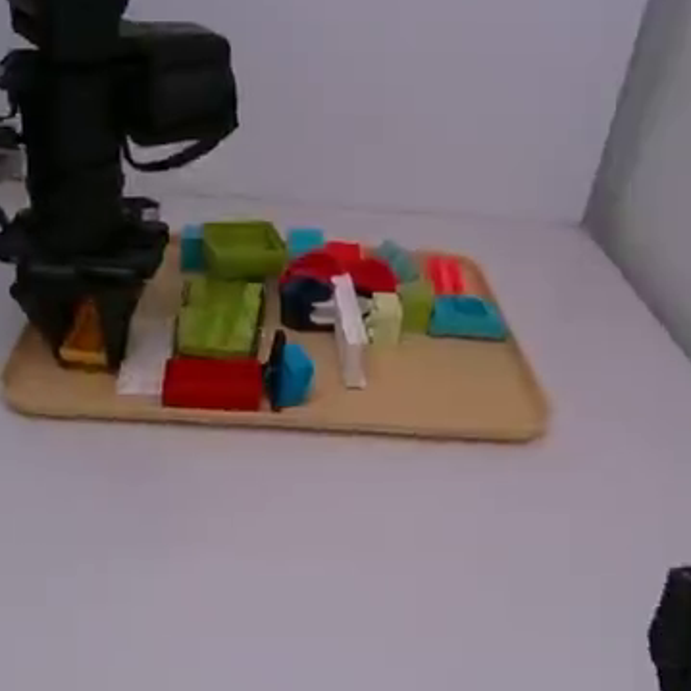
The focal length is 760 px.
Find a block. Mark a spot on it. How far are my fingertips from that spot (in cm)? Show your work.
Where the fingertips would meet: at (300, 614), depth: about 9.5 cm
Block: at (460, 318), depth: about 60.8 cm
Ahead = object depth - fingertip depth = 60.8 - 9.5 = 51.3 cm
Right of the fingertips: about 13.3 cm
Down from the fingertips: about -5.1 cm
Total distance = sqrt(ahead^2 + right^2 + down^2) = sqrt(51.3^2 + 13.3^2 + (-5.1)^2) = 53.2 cm
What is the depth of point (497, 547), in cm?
42.9
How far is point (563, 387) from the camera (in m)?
0.57
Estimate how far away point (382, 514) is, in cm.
44.3
